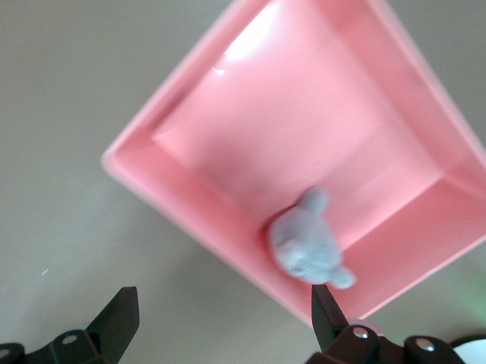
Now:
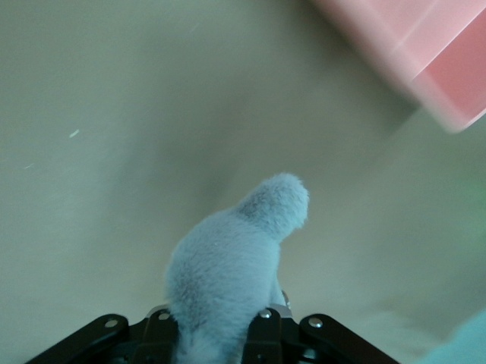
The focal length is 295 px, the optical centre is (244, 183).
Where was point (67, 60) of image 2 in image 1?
[50, 225]
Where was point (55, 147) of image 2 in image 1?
[29, 275]
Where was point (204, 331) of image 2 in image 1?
moved
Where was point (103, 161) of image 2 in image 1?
[66, 289]
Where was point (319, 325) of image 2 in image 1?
on the gripper
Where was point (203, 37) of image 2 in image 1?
[150, 223]
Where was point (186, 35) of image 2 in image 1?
[138, 221]
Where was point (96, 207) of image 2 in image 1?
[54, 319]
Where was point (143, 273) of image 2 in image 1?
out of view
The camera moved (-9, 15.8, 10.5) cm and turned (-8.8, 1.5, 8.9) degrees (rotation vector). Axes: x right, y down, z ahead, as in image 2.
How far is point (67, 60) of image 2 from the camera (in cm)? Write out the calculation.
Match in image 1: (50, 225)
Lens distortion: small
Corrected for the turn = (50, 225) rotated by (8.8, -1.5, -8.9) degrees = (48, 210)
Shift in y = 210 - 60 = 150 px
Pixels from centre = 210 - 183 = 27 px
Depth = (focal length × move down - pixels from centre × move ahead) / shift = (295 × 15.8 - 27 × 10.5) / 150 = (4661 - 283.5) / 150 = 4377.5 / 150 = 29.2 cm
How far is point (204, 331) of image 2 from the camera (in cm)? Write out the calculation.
Match in image 1: it moved, so can't triangulate
Depth by eye ≈ 10.7 cm
